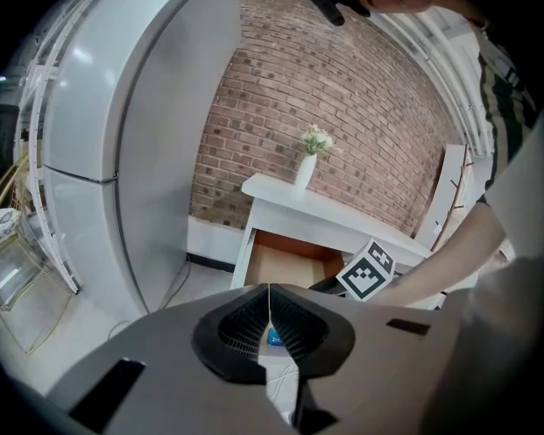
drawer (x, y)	column 286, row 262
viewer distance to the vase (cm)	68.4
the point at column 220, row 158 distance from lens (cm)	71.6
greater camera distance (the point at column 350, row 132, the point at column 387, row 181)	point at column 387, row 181
